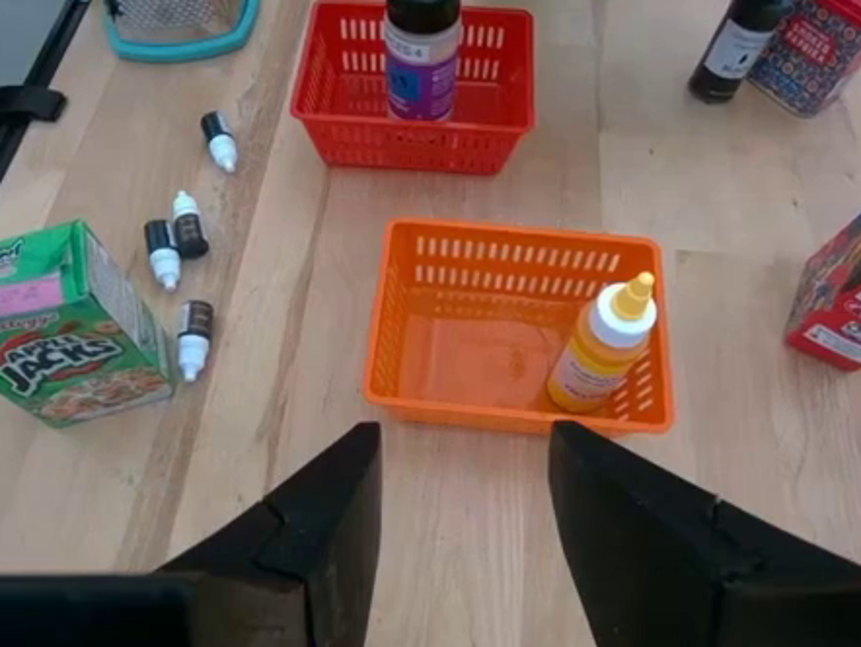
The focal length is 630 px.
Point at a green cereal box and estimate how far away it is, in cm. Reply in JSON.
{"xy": [39, 336], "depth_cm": 28.3}
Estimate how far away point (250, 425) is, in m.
0.362
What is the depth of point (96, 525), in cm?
33.8
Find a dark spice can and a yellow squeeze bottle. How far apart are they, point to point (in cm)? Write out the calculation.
Dark spice can: pixel (423, 41), depth: about 37.8 cm
Yellow squeeze bottle: pixel (604, 345), depth: about 29.1 cm
Offset in the image plane: about 19.9 cm
Depth offset = 37.8 - 29.1 = 8.7 cm
Straight-line distance = sqrt(offset in the image plane^2 + depth offset^2) = sqrt(19.9^2 + 8.7^2) = 21.7 cm
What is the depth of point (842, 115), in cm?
46.6
